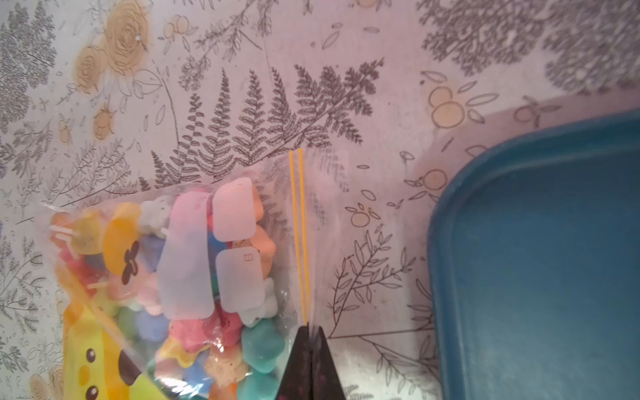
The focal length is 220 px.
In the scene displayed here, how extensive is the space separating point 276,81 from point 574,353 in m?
0.149

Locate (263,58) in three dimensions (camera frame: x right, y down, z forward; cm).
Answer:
(-2.4, -6.7, 10.8)

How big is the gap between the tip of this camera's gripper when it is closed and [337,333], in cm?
1.4

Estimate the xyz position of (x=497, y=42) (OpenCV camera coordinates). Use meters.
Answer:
(0.066, -0.054, 0.079)

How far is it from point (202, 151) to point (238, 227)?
52mm

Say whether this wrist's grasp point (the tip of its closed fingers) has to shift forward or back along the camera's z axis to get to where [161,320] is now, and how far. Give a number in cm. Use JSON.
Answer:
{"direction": "forward", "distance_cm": 1.8}

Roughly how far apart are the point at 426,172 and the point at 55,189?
250mm

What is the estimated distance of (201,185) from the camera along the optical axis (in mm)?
121

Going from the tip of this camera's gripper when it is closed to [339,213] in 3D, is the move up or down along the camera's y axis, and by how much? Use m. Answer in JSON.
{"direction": "up", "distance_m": 0.048}

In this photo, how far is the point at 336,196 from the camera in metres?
0.100

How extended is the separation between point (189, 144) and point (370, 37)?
0.103 m

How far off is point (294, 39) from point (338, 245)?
90 millimetres

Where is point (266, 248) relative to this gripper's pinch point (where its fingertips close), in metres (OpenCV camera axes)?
(-0.021, -0.033, 0.007)

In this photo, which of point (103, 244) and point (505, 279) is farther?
point (103, 244)

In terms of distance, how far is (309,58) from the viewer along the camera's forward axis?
101mm

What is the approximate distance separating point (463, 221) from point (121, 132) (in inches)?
7.60

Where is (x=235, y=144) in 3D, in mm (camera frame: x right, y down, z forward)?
(-40, -30, 116)

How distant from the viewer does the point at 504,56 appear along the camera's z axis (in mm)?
79

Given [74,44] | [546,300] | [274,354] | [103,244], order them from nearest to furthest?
[546,300]
[274,354]
[103,244]
[74,44]

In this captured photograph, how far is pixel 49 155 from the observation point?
167 millimetres

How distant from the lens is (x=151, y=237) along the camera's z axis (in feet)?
0.379

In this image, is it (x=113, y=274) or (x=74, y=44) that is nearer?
(x=113, y=274)

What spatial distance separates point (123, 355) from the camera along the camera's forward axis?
4.85 inches

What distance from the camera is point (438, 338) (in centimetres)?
8.5

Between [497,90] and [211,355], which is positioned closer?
[497,90]

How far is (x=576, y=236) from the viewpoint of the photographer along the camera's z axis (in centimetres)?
7.3

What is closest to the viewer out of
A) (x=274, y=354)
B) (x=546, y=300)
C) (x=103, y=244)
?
(x=546, y=300)
